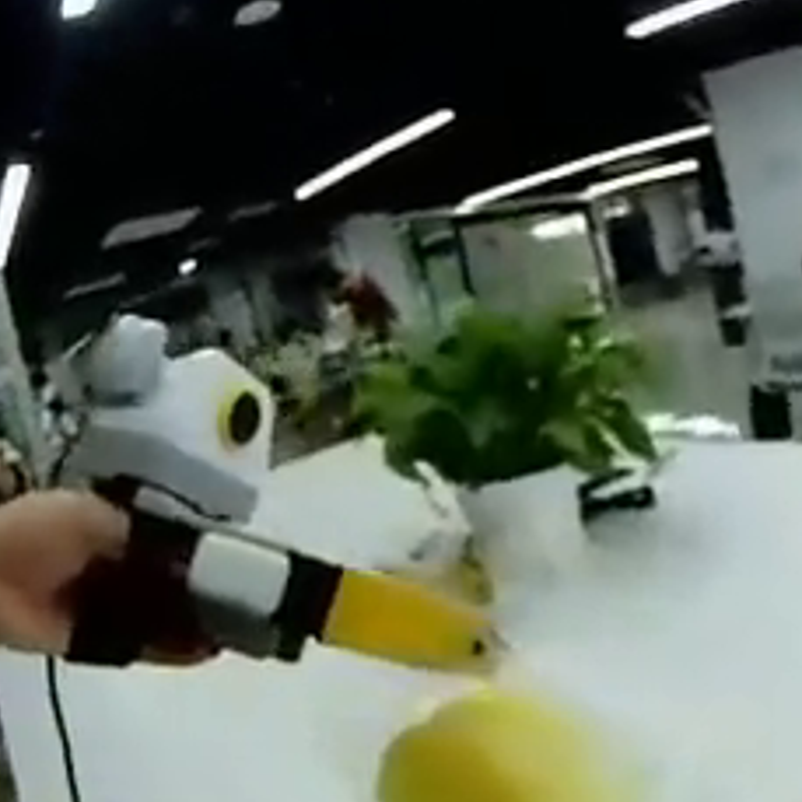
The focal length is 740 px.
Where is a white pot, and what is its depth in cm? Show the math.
Position in the image: (530, 534)
Edge pixels: (479, 538), (578, 516)
Apparent size = √((578 − 479)² + (538 − 516)²) = 101 px
Actual size ≈ 12.3 cm
Distance = focal length × actual size ÷ apparent size = 740 × 12.3 ÷ 101 = 90.1 cm
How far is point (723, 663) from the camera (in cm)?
61.4
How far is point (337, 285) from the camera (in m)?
5.730
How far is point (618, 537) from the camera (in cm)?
95.8
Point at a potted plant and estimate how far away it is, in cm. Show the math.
Position in the image: (513, 408)
Edge pixels: (450, 482), (612, 331)
Apparent size = √((612 − 450)² + (482 − 331)²) = 221 px
Actual size ≈ 26.6 cm
Distance = focal length × actual size ÷ apparent size = 740 × 26.6 ÷ 221 = 89.1 cm
